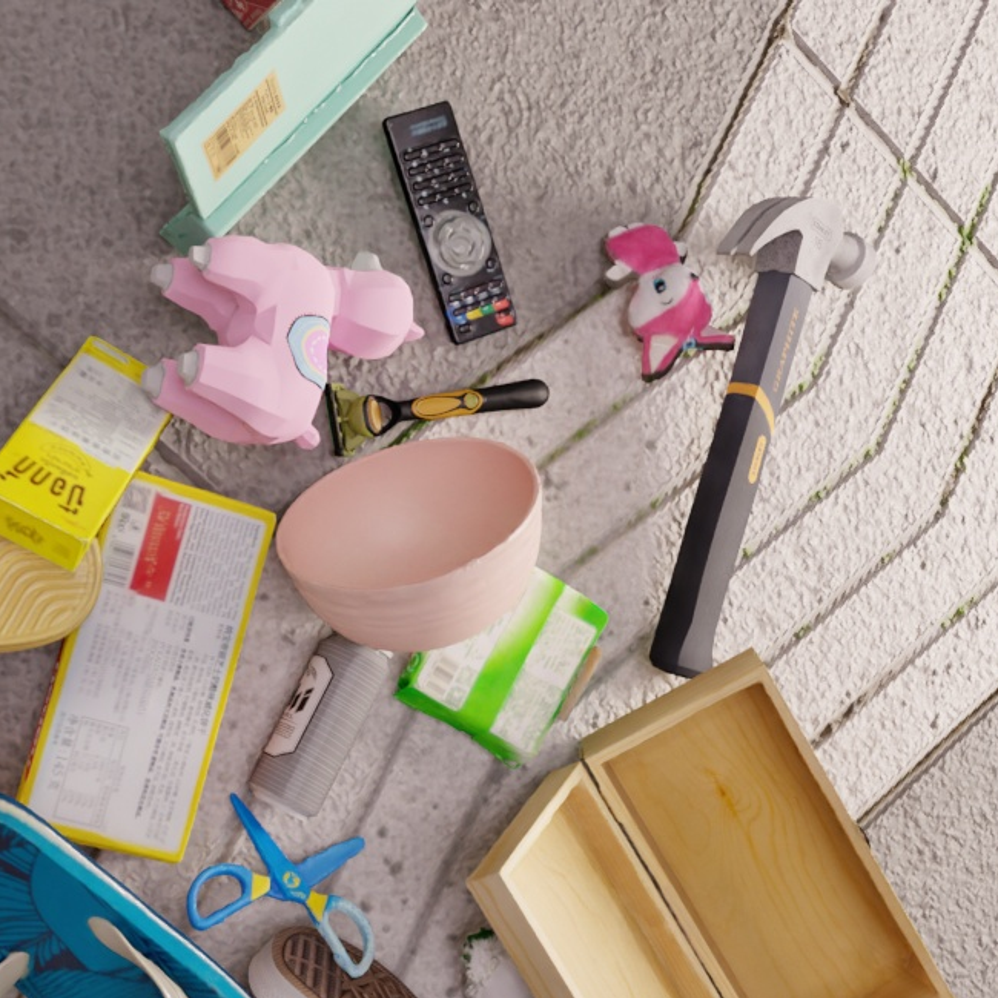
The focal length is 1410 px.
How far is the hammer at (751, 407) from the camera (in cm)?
88.9
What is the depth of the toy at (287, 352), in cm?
77.9
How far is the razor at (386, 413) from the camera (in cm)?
84.8
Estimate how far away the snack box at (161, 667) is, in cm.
77.3
